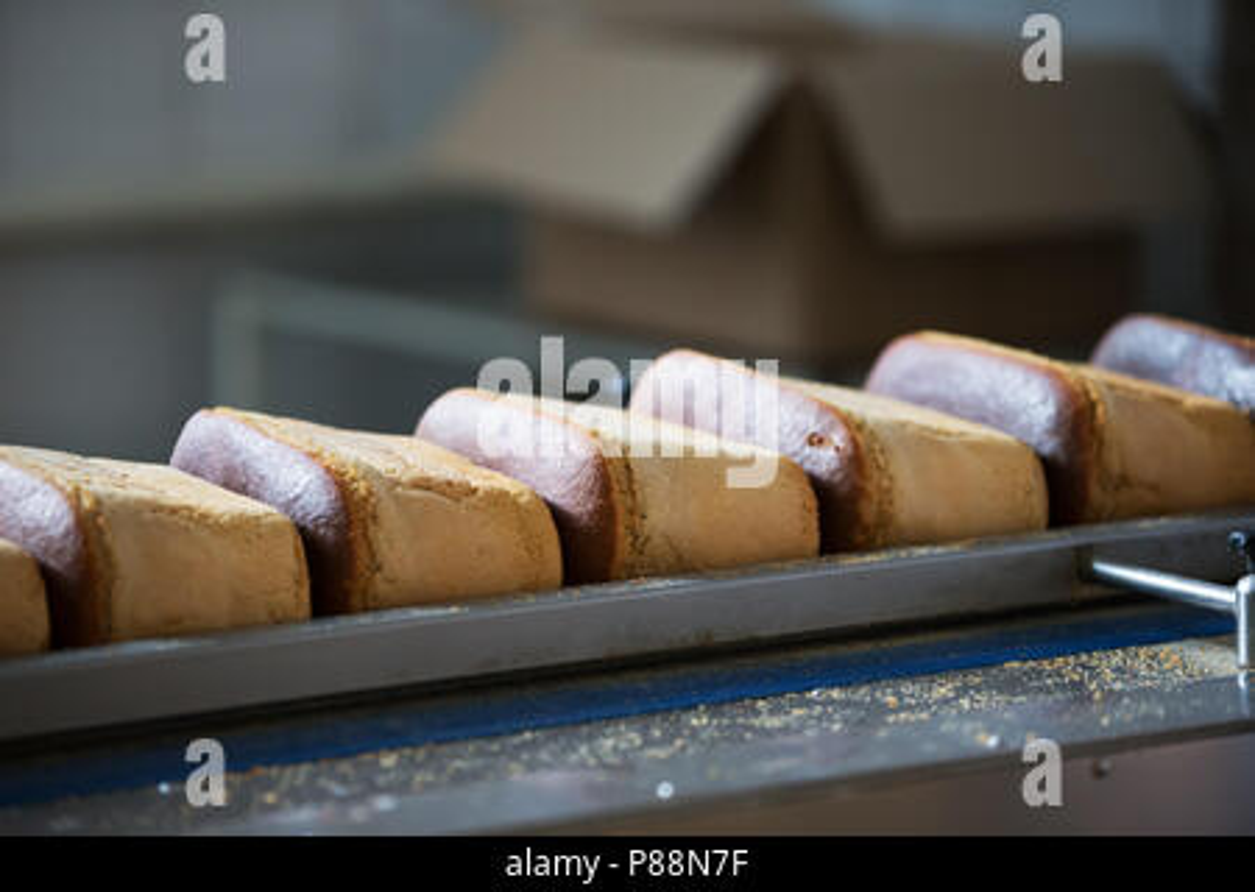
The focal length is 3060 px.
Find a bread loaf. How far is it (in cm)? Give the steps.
Pixel: (860, 452)
Edges: (642, 380), (1044, 519)
Size in the image = √((1044 − 642)² + (519 − 380)²) = 425 px
Actual size ≈ 18.0 cm
Distance = focal length × actual size ÷ size in the image = 3060 × 18.0 ÷ 425 = 129.6 cm
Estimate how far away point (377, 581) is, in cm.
118.5
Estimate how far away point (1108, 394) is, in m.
1.331
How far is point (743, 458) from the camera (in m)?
1.262
